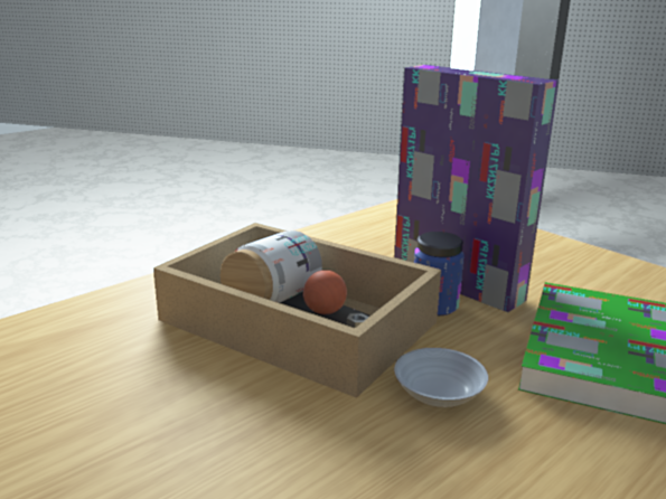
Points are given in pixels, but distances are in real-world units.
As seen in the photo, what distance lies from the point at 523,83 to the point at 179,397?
0.53m

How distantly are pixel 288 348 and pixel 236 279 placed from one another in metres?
0.13

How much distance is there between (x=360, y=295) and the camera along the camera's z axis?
886 millimetres

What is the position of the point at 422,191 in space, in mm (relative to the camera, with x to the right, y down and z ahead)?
(126, -81, 918)

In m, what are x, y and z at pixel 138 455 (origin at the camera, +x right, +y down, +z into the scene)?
(-0.181, 0.192, 0.603)

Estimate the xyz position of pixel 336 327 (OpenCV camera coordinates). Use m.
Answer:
(0.003, 0.081, 0.679)

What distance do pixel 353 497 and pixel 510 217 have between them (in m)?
0.43

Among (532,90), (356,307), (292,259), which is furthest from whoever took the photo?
(356,307)

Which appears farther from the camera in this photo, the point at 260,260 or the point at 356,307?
the point at 356,307

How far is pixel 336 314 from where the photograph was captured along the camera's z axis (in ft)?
2.75

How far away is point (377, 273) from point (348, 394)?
0.21 m

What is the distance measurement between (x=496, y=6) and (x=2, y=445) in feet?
8.10

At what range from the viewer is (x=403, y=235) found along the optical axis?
965 millimetres

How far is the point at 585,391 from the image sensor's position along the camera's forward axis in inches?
26.77

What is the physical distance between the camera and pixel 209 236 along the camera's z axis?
2869 millimetres

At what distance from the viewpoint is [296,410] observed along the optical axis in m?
0.67

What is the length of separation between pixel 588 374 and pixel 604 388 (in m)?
0.02

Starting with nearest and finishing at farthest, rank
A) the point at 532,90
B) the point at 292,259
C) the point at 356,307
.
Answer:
the point at 532,90 → the point at 292,259 → the point at 356,307

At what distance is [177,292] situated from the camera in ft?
2.63

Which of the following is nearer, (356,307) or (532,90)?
(532,90)

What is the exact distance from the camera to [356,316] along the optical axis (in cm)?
80.8

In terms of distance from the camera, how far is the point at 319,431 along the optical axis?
2.097 ft
